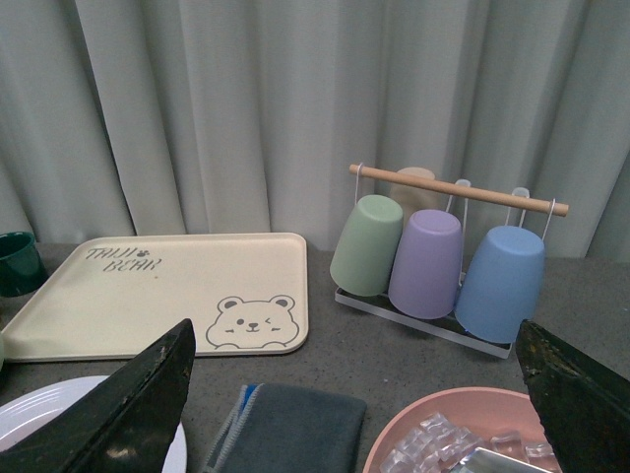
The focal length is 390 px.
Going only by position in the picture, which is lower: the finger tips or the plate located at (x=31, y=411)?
the plate located at (x=31, y=411)
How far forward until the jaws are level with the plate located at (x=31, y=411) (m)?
roughly 0.175 meters
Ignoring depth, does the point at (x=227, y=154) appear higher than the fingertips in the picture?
yes
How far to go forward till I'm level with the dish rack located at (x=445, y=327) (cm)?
roughly 28.6 centimeters
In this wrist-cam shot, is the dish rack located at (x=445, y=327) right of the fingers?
yes
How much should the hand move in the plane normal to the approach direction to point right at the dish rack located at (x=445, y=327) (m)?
right: 0.150 meters, then down: 0.261 meters
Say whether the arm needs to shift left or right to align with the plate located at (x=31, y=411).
left
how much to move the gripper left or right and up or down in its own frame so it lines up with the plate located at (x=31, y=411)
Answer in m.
left: 0.292 meters, then down: 0.273 meters
